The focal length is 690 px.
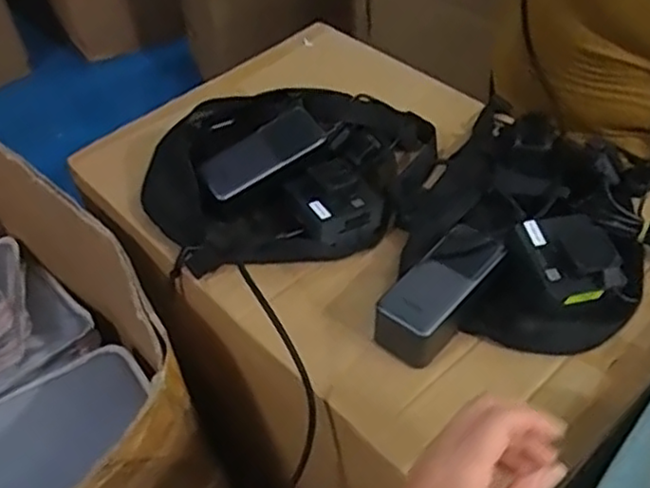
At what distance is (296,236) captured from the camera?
648 mm

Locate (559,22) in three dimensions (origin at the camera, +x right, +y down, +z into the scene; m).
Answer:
(0.281, -0.266, 0.834)

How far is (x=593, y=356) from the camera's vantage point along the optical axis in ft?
1.908

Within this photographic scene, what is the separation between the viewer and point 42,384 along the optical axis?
835mm

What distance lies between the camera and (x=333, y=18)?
6.062ft

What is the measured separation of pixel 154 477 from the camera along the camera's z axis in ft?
1.953

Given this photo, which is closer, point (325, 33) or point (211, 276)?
point (211, 276)

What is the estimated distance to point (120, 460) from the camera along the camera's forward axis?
540 millimetres

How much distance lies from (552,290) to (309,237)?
0.722ft

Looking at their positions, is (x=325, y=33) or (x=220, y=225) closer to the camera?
(x=220, y=225)

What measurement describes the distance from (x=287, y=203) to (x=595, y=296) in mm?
302

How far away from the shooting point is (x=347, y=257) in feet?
2.201

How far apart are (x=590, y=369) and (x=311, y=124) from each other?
35.0cm

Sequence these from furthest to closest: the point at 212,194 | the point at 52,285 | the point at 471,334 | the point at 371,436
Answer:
the point at 52,285 → the point at 212,194 → the point at 471,334 → the point at 371,436

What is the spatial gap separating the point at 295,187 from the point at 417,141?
0.154 m

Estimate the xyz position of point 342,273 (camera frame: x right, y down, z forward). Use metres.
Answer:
(0.016, 0.029, 0.659)

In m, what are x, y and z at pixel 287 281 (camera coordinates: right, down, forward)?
(-0.035, 0.035, 0.645)

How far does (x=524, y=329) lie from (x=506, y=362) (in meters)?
0.032

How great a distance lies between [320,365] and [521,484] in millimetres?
211

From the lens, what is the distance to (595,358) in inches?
22.85

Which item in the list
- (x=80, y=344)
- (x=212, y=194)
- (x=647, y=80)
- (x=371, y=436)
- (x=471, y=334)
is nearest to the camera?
(x=371, y=436)

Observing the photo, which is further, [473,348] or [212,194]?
[212,194]

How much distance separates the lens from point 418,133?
75.9 centimetres
